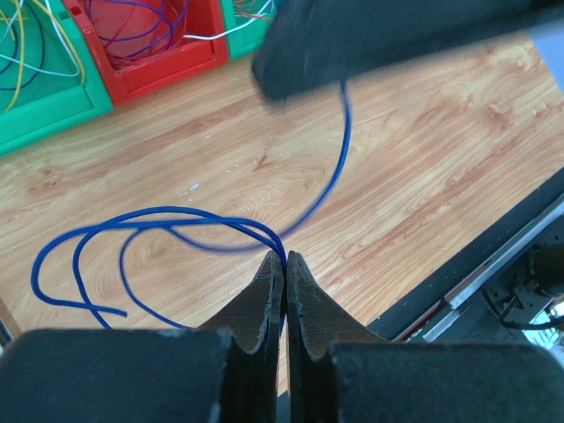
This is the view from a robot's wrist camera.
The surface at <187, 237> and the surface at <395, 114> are 29.1 cm apart.
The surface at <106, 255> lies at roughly 33.2 cm from the camera.
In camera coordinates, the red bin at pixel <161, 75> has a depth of 34.3 cm.
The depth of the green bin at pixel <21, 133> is 29.7 cm.
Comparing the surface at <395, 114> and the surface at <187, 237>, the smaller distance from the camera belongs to the surface at <187, 237>.
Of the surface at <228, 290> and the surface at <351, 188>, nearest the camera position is the surface at <228, 290>.
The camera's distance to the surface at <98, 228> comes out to 33.4 cm.
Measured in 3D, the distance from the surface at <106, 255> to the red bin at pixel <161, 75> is 16.7 cm.
